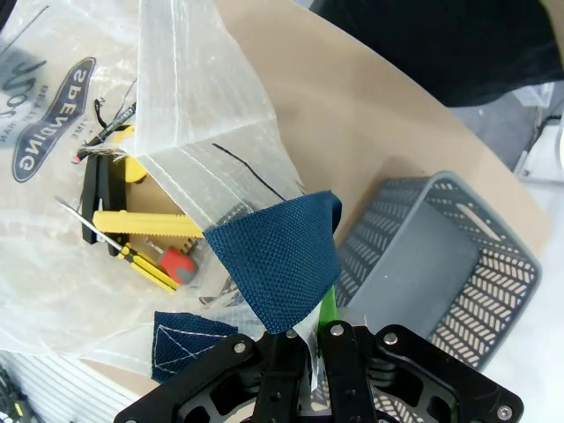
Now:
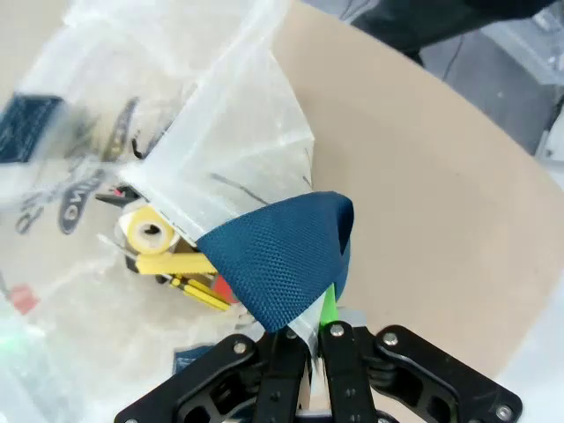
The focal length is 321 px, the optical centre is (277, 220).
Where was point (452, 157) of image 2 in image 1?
[422, 153]
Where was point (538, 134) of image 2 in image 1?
[517, 154]
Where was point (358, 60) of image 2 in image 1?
[333, 53]
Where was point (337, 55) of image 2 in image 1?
[314, 46]
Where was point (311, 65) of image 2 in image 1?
[287, 55]
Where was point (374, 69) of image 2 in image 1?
[349, 62]
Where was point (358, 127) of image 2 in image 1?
[328, 116]
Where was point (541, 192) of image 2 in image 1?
[514, 196]
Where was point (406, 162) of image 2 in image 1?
[375, 154]
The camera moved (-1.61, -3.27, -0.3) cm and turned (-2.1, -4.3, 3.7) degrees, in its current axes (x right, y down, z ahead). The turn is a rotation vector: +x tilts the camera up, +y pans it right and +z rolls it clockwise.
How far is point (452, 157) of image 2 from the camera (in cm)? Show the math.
Same point in image 1: (422, 153)
Lens distortion: too large to triangulate
Depth ≈ 36.6 cm
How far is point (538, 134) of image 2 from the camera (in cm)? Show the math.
Same point in image 1: (517, 154)
Lens distortion: too large to triangulate
Depth ≈ 111.1 cm
